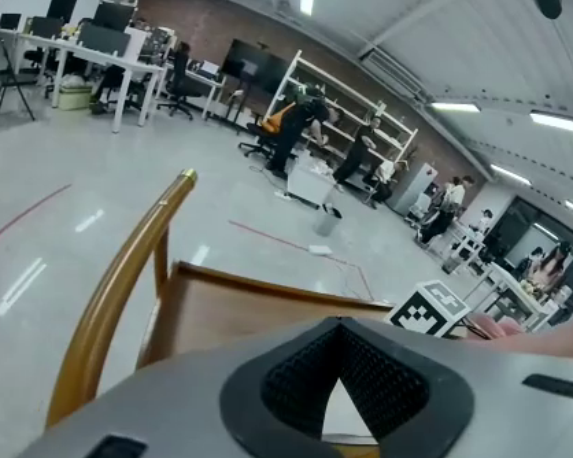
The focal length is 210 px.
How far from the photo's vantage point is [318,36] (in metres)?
3.292

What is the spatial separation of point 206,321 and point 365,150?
3623 mm

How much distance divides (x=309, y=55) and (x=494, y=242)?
613.1 cm

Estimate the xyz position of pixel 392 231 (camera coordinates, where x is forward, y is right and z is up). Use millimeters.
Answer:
(3362, 1872, -53)

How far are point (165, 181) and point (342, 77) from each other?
4102mm

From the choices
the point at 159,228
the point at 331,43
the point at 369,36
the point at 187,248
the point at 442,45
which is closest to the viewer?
the point at 159,228

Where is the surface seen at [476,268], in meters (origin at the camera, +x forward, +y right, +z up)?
(3.762, 4.604, -1.069)

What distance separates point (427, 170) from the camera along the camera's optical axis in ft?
13.401

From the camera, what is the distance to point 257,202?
82.89 inches

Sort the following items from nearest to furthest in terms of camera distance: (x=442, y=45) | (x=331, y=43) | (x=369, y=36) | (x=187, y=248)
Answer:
1. (x=187, y=248)
2. (x=442, y=45)
3. (x=369, y=36)
4. (x=331, y=43)

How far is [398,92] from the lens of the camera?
11.932 feet

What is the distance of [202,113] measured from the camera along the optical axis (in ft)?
13.583

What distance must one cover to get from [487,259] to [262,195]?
17.731ft

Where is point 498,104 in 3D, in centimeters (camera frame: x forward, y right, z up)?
(175.5, 304.0, 187.4)

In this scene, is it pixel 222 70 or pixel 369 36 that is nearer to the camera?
pixel 369 36

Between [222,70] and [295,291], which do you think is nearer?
[295,291]

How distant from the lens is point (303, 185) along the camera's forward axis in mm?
2458

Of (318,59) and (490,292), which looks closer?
(490,292)

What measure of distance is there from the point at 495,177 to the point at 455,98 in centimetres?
272.9

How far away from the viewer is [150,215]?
0.736 feet

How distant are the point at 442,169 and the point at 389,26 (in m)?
3.861

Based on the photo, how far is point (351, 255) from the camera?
79.76 inches

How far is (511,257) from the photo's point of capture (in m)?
3.162
